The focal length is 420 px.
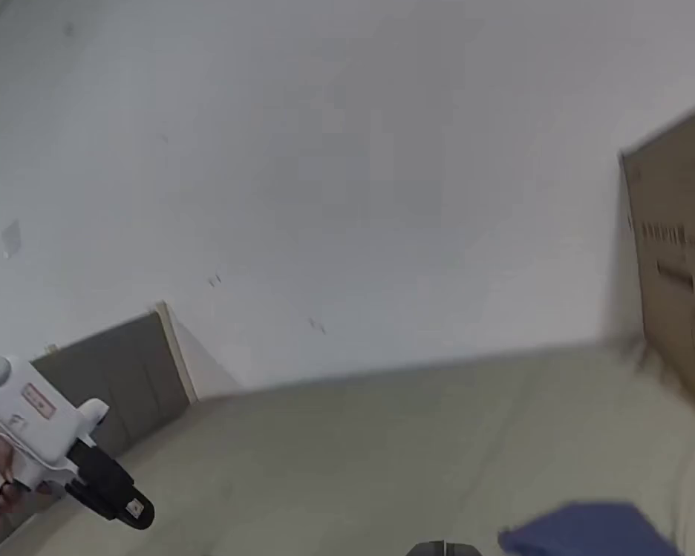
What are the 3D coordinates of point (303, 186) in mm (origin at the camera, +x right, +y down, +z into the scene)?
(-134, -269, 1242)

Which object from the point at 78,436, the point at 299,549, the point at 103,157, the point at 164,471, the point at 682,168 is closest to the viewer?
the point at 78,436

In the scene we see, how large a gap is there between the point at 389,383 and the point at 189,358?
82.2 cm

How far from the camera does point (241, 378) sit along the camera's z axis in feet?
4.680

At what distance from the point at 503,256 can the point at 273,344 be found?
2.496 feet

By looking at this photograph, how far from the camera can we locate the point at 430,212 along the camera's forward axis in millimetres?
1115

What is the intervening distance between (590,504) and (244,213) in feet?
3.989

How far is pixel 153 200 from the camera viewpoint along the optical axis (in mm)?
1467

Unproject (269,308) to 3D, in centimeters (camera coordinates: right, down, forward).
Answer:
(-25.0, 9.0, 134.2)

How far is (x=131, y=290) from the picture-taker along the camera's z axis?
5.145ft

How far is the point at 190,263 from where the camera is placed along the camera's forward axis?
1.436m

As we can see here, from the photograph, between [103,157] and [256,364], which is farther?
[103,157]

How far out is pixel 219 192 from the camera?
1353mm

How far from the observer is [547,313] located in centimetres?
103.0

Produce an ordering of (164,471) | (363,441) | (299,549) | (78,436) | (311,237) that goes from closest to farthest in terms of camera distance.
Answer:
(78,436) → (299,549) → (363,441) → (164,471) → (311,237)

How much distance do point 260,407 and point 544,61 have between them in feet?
3.990

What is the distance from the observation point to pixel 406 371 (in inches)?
44.30

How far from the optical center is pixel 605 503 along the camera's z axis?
14.95 inches

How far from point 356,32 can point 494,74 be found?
1.363 ft

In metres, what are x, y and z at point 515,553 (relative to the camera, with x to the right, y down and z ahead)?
(0.172, 0.292, 0.356)

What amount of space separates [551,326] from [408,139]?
63.6 centimetres

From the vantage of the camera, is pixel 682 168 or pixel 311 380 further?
pixel 311 380

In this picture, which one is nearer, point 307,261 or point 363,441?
point 363,441
